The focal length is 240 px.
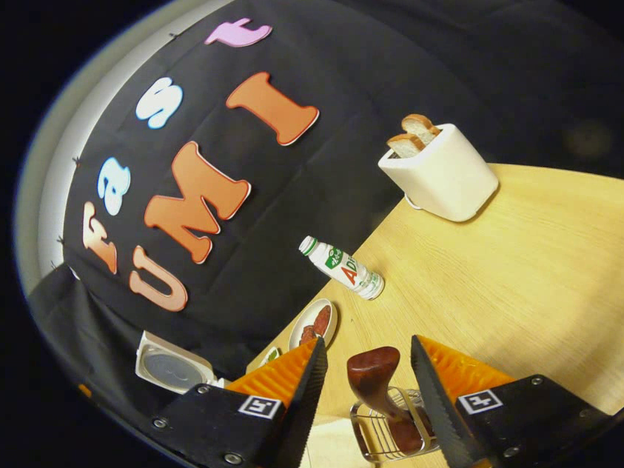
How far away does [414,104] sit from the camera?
2.061 feet

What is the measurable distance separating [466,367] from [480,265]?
241mm

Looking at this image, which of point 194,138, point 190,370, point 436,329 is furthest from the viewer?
point 194,138

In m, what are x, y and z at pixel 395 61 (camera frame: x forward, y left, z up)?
(0.568, -0.234, 0.668)

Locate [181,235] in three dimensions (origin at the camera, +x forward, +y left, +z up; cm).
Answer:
(78.5, 48.7, -0.7)

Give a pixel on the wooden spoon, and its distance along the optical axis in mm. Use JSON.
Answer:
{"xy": [375, 386], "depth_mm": 92}

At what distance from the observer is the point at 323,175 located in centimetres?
72.8

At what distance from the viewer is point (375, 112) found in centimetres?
64.9

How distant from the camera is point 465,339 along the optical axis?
0.211m

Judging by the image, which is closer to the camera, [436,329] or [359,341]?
[436,329]

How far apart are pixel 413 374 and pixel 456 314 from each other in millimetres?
110

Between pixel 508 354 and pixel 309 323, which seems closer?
pixel 508 354

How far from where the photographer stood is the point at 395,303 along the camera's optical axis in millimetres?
380

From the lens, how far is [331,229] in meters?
0.793

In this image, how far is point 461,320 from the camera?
237 millimetres

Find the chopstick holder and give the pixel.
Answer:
[390, 430]

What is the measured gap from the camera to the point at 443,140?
274mm

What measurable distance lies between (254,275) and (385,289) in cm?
54.7

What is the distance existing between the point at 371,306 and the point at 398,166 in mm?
303
